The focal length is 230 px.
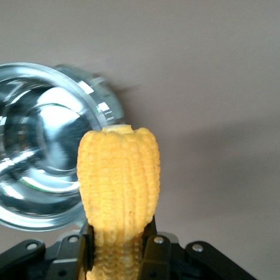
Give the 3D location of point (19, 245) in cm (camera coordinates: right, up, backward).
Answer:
(-5.9, -5.1, -10.8)

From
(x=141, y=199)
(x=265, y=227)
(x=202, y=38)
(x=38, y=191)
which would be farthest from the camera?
(x=265, y=227)

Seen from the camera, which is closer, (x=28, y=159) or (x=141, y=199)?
(x=141, y=199)

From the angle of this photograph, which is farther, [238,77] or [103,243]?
[238,77]

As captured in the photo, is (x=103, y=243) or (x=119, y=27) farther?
(x=119, y=27)

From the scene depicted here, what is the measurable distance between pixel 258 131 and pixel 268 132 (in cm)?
1.8

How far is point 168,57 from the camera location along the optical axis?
39.8 centimetres

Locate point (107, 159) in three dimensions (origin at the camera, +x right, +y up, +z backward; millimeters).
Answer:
(-18, -10, -121)

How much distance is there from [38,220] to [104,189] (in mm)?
243

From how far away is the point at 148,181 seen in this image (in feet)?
0.42

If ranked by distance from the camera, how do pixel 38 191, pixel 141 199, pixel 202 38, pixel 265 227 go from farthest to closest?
1. pixel 265 227
2. pixel 202 38
3. pixel 38 191
4. pixel 141 199

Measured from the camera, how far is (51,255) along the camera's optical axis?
11.0 centimetres

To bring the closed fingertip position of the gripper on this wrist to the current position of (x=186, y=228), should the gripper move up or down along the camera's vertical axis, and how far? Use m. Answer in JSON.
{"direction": "down", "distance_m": 0.121}

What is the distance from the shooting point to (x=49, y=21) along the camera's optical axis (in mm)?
400

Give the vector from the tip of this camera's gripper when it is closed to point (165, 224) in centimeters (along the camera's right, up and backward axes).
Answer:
(6.5, -11.2, -29.6)

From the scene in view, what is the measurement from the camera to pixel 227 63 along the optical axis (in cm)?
39.2

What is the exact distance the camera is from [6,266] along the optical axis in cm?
9.6

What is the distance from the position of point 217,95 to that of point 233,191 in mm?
186

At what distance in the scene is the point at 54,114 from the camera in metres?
0.38

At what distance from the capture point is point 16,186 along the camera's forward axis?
34.9 centimetres

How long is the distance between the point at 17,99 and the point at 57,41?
13.7 centimetres

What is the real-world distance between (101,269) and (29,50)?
414mm

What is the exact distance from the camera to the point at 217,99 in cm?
40.6

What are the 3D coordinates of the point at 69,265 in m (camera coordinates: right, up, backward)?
(-0.029, -0.052, -0.091)

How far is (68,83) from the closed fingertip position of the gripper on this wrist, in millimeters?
187

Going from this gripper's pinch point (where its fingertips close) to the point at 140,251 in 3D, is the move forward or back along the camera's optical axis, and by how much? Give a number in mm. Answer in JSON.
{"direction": "back", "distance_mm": 35}

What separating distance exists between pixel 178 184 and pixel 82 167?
0.34 m
